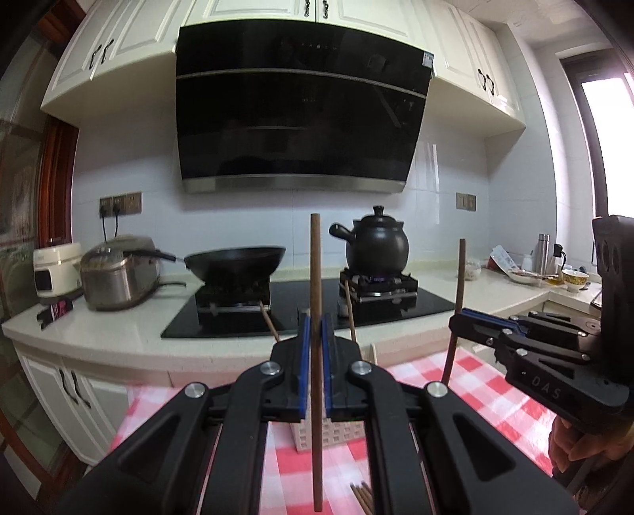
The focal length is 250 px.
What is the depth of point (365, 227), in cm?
72.7
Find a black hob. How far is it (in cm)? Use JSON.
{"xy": [289, 297], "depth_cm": 75.0}
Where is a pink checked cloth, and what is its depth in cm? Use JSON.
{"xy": [498, 403], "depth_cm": 32.2}
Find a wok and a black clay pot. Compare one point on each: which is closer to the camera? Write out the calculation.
Wok: at (225, 267), depth ~ 58.6 cm
Black clay pot: at (377, 249), depth ~ 70.8 cm
Comparison: 58.6 < 70.8
Closer: wok
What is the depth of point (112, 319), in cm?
50.7
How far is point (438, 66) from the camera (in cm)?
64.5
